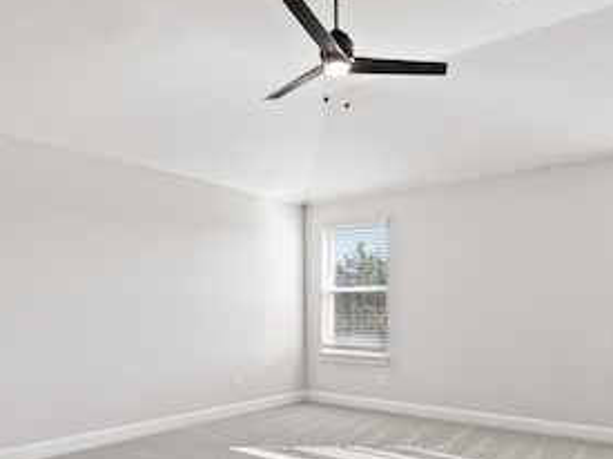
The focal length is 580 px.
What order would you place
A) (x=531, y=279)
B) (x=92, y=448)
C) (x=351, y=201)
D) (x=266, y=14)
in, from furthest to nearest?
1. (x=351, y=201)
2. (x=531, y=279)
3. (x=92, y=448)
4. (x=266, y=14)

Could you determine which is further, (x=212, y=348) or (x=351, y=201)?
(x=351, y=201)

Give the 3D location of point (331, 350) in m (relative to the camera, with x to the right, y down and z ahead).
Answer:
(0.30, 1.51, 6.90)

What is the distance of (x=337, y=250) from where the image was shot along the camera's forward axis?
7105mm

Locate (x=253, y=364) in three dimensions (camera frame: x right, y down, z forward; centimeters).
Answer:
(-61, 156, 639)

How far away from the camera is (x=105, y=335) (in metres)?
4.95

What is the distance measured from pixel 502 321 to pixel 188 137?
3.43 m

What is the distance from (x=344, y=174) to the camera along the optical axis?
6415mm

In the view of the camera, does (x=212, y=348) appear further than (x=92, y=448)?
Yes

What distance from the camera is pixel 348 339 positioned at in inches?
270

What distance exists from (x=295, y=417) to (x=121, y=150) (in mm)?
3181

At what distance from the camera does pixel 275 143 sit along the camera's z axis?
19.1 ft

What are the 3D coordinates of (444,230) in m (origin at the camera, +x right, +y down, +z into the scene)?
(1.44, 0.05, 6.10)

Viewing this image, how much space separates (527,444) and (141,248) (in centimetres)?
385

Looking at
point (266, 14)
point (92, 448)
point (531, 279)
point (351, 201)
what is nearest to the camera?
point (266, 14)

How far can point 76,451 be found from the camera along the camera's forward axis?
14.8ft

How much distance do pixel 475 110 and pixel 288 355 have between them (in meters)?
3.54

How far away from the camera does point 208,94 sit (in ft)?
15.9

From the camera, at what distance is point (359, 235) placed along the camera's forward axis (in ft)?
22.7

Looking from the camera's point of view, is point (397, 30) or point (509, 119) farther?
point (509, 119)

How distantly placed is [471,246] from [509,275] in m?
0.50

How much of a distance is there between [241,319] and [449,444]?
262cm

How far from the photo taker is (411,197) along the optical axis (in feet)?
21.1
